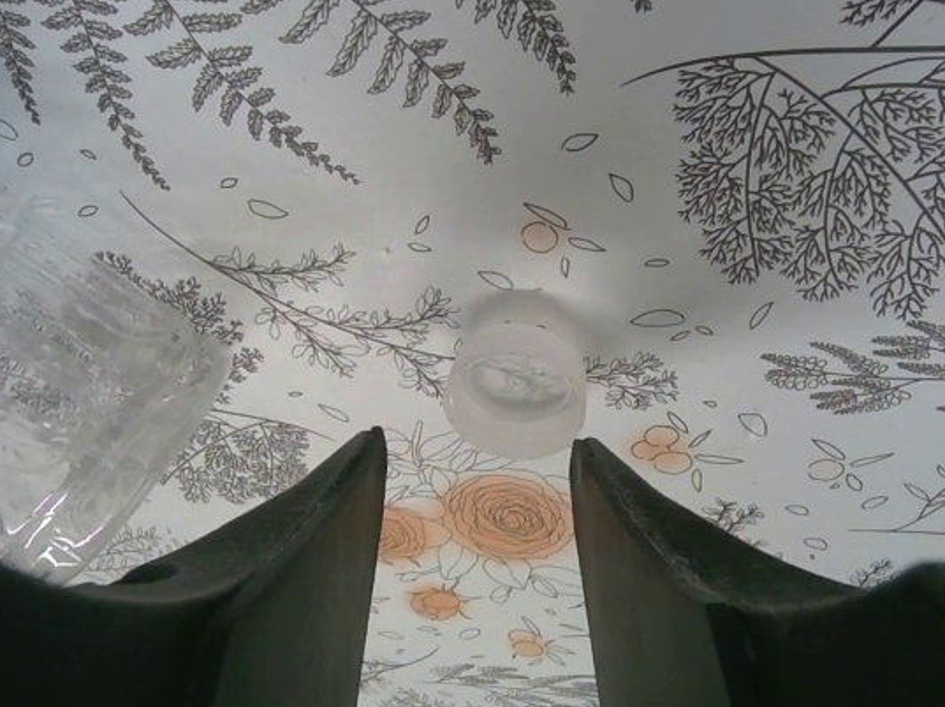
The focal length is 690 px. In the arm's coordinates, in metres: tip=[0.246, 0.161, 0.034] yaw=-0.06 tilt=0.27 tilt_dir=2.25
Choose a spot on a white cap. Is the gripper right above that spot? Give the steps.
White cap: pixel (516, 375)
Spot straight below the gripper: (494, 377)
Gap right in the picture ≈ 0.006 m
Gap up in the picture ≈ 0.001 m
Picture right, in the arm's axes = (cos(yaw), sin(yaw)) = (cos(-0.06), sin(-0.06)) = (0.998, -0.060)
Picture up, in the arm's axes = (-sin(yaw), cos(yaw)) = (0.060, 0.998)
Move = gap right × picture right + gap up × picture up = 0.006 × (0.998, -0.060) + 0.001 × (0.060, 0.998) = (0.006, 0.001) m
Goal = tip + move = (0.246, 0.161) + (0.006, 0.001) = (0.252, 0.162) m
Length of the move = √(0.006² + 0.001²) = 0.006 m
Lined up (within 0.02 m)? 0.006 < 0.02, so yes
